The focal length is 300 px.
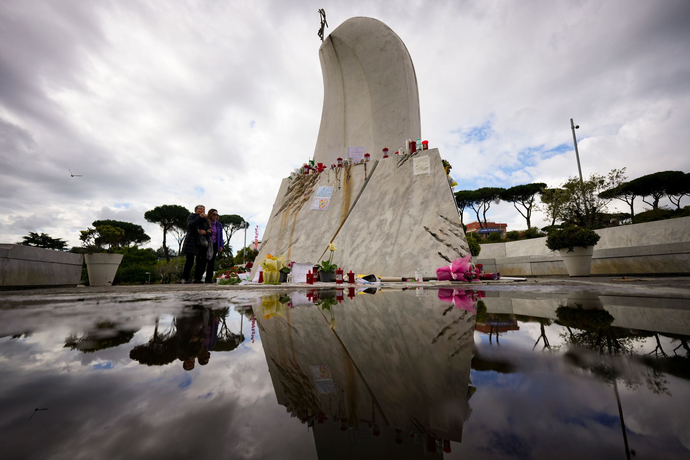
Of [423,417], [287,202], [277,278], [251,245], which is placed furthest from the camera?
[251,245]

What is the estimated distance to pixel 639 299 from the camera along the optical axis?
1.65 m

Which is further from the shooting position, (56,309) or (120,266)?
(120,266)

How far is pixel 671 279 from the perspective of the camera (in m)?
4.15

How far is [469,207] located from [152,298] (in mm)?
34184

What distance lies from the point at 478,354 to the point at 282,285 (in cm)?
450

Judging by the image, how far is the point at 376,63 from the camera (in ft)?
32.7

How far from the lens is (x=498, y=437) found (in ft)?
1.22

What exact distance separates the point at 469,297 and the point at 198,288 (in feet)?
11.9

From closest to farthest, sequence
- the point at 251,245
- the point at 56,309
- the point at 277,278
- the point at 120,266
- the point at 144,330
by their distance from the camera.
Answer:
1. the point at 144,330
2. the point at 56,309
3. the point at 277,278
4. the point at 251,245
5. the point at 120,266

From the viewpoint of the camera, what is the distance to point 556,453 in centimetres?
32

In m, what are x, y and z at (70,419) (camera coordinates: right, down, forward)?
(-0.37, 0.26, 0.40)

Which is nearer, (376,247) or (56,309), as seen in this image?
(56,309)

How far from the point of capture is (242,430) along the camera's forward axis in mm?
406

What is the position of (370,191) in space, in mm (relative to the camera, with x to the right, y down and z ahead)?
(672, -1029, 7980)

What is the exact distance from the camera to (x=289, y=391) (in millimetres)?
538

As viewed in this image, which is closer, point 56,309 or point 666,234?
point 56,309

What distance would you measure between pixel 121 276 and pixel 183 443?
23831mm

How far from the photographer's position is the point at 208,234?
6.39m

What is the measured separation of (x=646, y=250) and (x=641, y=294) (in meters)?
8.68

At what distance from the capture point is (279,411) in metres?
0.46

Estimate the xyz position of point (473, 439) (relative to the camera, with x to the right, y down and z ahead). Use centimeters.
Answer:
(16, 26, 37)

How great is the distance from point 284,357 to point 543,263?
1325cm
